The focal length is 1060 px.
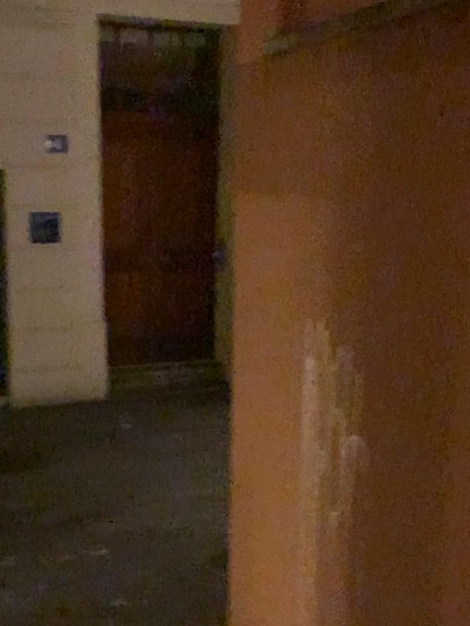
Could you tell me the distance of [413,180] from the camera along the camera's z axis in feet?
8.11

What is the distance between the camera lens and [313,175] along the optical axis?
312cm

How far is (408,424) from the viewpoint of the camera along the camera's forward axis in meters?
2.52

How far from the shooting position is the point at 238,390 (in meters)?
3.75

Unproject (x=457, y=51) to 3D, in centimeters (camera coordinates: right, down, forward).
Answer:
(47, -55, 226)

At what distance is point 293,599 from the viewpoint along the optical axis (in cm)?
336

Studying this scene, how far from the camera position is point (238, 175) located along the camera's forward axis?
150 inches

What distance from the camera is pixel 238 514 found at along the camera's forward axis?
3844mm

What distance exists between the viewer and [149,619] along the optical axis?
16.1ft

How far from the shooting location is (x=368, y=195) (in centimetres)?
271

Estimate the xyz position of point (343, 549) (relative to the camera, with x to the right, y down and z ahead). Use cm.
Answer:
(30, 65, 290)

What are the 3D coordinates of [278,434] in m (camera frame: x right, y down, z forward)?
(0.14, 0.40, 3.51)
